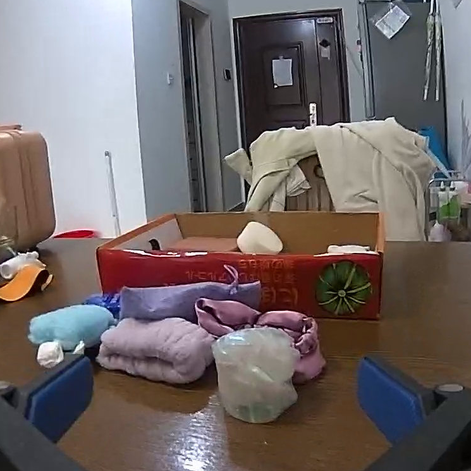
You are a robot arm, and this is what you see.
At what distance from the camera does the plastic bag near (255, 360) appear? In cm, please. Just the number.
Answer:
30.4
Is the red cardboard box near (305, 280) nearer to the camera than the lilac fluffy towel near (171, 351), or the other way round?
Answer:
lilac fluffy towel
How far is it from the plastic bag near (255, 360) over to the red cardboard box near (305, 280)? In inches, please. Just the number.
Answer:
7.0
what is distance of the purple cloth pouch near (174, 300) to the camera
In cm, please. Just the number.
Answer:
41.4
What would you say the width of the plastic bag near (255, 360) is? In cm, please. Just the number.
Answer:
5.2
